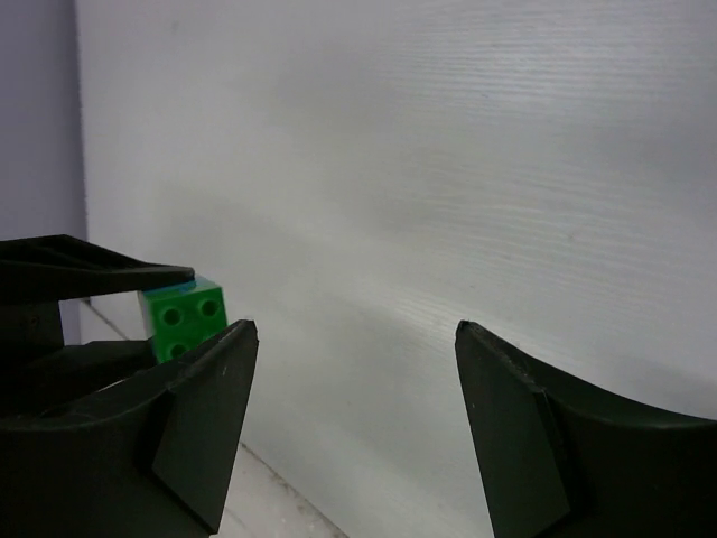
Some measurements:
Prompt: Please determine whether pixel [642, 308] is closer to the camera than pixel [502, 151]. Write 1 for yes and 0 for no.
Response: 1

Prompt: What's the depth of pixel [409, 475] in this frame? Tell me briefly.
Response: It's 31.4 cm away.

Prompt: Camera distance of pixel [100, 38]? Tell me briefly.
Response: About 57.3 cm.

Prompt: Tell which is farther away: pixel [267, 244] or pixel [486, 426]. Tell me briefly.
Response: Pixel [267, 244] is farther.

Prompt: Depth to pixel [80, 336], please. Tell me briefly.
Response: It's 77.7 cm away.

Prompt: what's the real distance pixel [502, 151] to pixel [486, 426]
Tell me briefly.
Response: 17.1 cm

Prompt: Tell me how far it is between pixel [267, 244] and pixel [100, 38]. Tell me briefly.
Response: That's roughly 42.2 cm.

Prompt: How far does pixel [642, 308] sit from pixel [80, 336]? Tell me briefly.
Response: They're about 85.2 cm apart.

